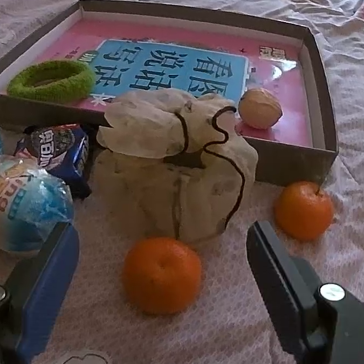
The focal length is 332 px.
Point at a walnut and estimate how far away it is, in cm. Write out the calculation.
Location: (260, 109)
Endpoints: (246, 126), (271, 93)
Size in the image = √((271 - 246)² + (126 - 93)²) = 41 px
Physical size ≈ 3.3 cm
Distance from the camera = focal length · physical size / size in the image = 332 · 3.3 / 41 = 26.7 cm
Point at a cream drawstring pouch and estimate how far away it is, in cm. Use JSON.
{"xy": [179, 164], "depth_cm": 18.1}
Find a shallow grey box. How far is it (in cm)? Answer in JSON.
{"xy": [325, 110], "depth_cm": 25.3}
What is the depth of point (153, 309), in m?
0.149
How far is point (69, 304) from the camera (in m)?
0.158
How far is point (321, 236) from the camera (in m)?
0.195
